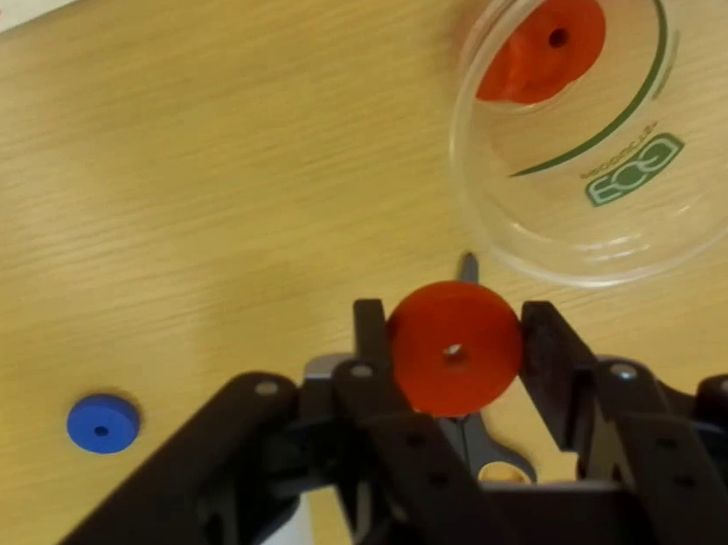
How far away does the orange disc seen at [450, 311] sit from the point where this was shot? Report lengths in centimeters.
Roughly 16.1 centimeters

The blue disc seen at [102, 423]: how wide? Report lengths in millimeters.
Roughly 40 millimeters

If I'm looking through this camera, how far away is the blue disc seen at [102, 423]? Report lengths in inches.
Roughly 13.7 inches

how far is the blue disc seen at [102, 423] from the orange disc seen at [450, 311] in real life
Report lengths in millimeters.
Roughly 258 millimeters

